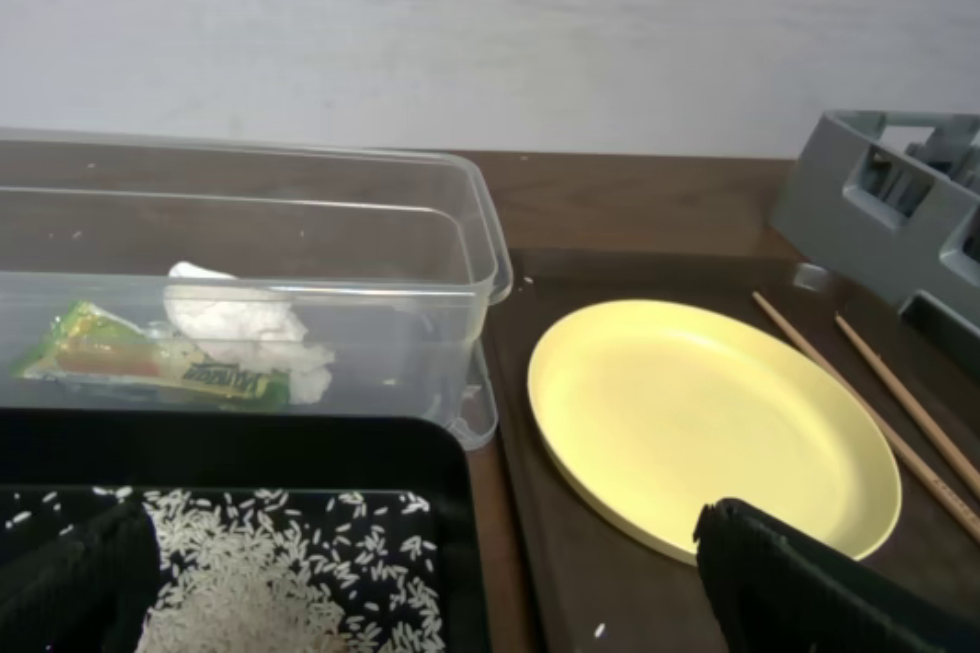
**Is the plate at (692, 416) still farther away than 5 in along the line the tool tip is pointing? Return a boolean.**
true

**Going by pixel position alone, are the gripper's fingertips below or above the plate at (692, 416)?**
below

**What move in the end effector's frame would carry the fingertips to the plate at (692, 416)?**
right 5.8 in, then down 4.7 in, then forward 8.0 in

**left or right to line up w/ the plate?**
right

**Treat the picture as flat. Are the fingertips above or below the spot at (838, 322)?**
below

